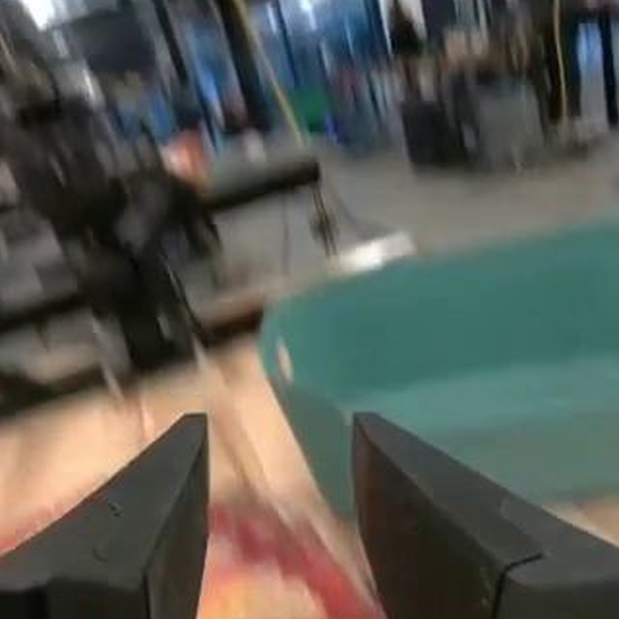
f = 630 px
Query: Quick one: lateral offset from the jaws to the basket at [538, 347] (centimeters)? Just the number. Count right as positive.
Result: 22.5
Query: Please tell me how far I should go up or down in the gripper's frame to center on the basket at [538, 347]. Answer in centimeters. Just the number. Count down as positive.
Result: 12.7
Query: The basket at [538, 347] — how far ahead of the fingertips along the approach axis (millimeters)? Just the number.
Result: 347
